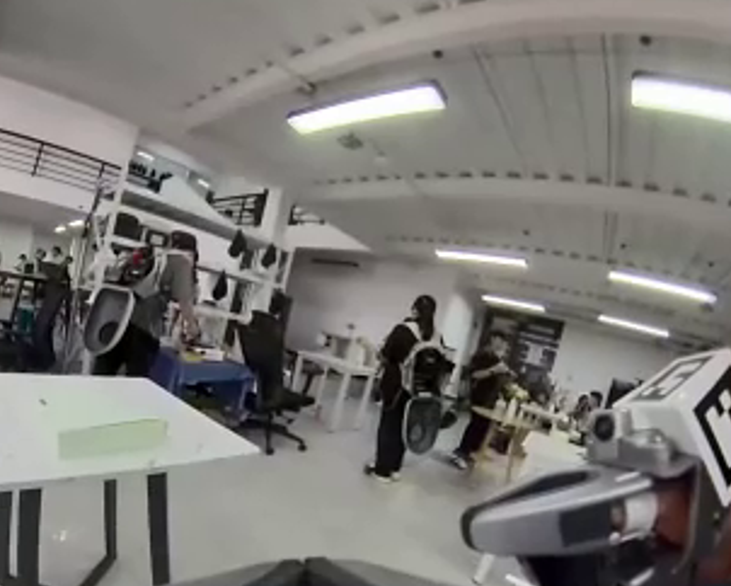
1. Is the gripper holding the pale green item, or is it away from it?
The gripper is away from the pale green item and isn't holding it.
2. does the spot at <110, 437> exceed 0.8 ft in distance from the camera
yes
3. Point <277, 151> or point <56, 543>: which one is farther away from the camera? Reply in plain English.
Point <277, 151> is more distant.
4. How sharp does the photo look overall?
The photo looks rather soft and blurry, with little fine detail.
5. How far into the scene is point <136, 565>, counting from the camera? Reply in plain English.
I'd estimate 3.3 ft.
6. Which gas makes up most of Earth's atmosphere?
Nitrogen
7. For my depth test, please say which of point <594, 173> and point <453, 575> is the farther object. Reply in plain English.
That's point <594, 173>.
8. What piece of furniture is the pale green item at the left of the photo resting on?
The pale green item is resting on a white table.
